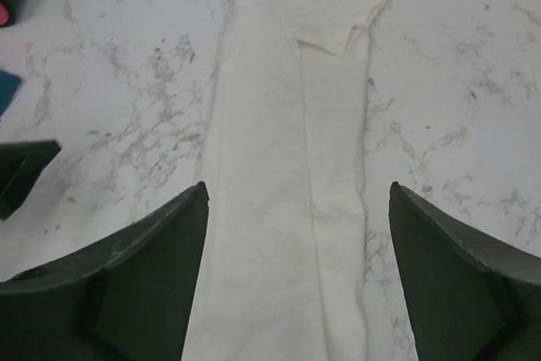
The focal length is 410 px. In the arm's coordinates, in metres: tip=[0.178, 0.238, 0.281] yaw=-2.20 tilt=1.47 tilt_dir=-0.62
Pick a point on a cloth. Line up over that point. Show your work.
Cloth: at (278, 321)
Going straight down, the gripper lands at: (325, 333)
Error right in the image ≈ -0.044 m
Error up in the image ≈ 0.011 m
Image right, in the arm's axes = (cos(yaw), sin(yaw)) = (cos(-2.20), sin(-2.20)) = (-0.589, -0.808)
Image up, in the arm's axes = (-sin(yaw), cos(yaw)) = (0.808, -0.589)
Move = error right × image right + error up × image up = -0.044 × (-0.589, -0.808) + 0.011 × (0.808, -0.589) = (0.035, 0.029) m
Target = tip + move = (0.178, 0.238) + (0.035, 0.029) = (0.213, 0.267) m
Length of the move = √(0.035² + 0.029²) = 0.045 m
Lined up before the move (within 0.02 m)? 0.045 ≥ 0.02, so no
